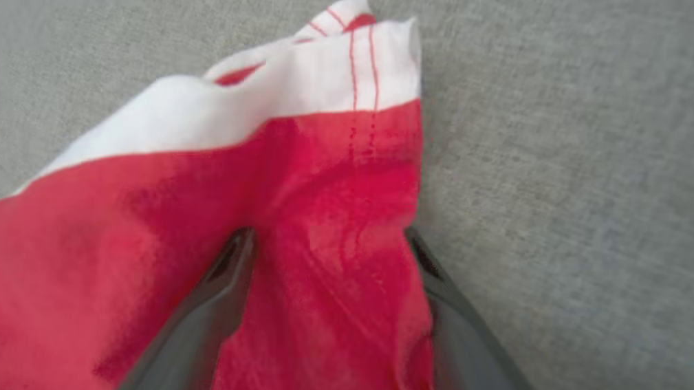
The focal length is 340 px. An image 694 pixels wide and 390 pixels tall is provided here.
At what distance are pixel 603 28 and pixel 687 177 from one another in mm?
39

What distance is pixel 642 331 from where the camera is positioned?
0.074m

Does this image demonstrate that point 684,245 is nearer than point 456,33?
Yes

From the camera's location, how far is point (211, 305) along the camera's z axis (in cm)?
7.4

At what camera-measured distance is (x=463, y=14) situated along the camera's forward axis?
99 mm

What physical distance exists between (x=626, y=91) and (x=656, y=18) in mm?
19

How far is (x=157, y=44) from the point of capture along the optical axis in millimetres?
142

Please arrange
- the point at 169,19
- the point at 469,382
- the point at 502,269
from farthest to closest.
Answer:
the point at 169,19 > the point at 502,269 > the point at 469,382

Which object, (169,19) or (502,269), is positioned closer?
(502,269)

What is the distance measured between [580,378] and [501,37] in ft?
0.275

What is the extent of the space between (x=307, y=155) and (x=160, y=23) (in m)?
0.107

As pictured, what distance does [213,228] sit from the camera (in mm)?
92

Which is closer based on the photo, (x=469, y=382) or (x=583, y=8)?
(x=469, y=382)

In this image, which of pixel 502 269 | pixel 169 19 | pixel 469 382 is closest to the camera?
pixel 469 382

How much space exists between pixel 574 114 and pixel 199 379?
10.2cm

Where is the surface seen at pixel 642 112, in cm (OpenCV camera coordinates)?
(6.6, -1.8, 8.2)

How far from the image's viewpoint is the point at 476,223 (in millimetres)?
88

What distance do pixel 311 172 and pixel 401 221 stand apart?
0.028 metres

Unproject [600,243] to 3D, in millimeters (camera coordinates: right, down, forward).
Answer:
(56, 11, 79)

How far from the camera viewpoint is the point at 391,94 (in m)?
0.089

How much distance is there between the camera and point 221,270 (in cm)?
8.7

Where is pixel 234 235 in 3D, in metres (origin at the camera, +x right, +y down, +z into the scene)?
(-0.033, 0.012, 0.097)

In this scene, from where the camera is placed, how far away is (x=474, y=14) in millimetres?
98
